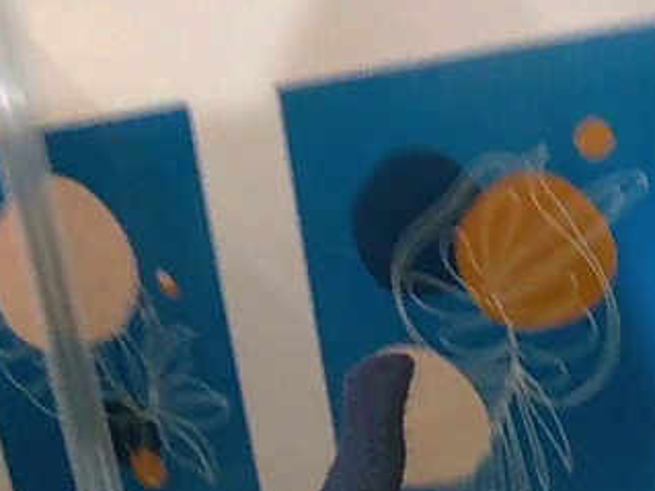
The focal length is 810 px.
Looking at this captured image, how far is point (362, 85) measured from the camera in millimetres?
850

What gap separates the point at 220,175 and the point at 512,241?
0.36m

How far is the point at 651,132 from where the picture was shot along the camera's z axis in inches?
28.33

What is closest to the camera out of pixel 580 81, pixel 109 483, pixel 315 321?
pixel 580 81

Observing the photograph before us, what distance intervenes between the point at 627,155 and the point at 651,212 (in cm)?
5.8

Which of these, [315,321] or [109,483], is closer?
[315,321]

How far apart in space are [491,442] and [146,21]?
624 millimetres

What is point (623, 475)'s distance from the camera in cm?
80.0

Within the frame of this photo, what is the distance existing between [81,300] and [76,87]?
0.29 m

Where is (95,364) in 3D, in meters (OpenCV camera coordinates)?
(-0.323, 0.167, 1.138)

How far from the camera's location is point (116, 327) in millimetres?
1102

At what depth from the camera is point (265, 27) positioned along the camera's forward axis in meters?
0.89

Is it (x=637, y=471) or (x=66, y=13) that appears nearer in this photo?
(x=637, y=471)

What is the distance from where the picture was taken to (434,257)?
2.796 ft

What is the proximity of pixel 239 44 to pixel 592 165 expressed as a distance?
1.344 ft

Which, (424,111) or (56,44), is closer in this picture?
(424,111)

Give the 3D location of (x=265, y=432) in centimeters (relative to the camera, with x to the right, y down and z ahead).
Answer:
(-7.7, 23.6, 101.6)

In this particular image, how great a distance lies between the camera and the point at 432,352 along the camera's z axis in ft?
2.88

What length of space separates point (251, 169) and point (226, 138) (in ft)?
0.15

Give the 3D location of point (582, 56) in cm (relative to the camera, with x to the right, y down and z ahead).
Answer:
(23.4, -17.3, 73.6)

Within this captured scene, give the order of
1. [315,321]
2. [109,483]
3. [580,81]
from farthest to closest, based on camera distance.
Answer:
[109,483] → [315,321] → [580,81]

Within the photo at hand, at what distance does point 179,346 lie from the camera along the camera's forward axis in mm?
1053

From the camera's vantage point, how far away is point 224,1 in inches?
35.76
